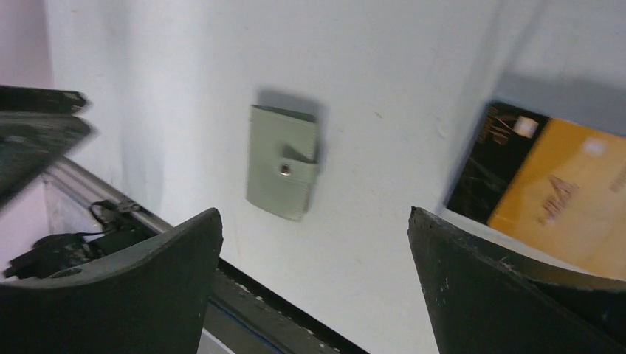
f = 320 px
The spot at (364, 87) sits 10.7 in from the camera.
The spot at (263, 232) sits 14.6 in from the camera.
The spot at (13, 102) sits 8.6 in from the camera.
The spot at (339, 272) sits 13.1 in from the camera.
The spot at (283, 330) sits 15.5 in from the camera.
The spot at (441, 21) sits 9.1 in from the camera.
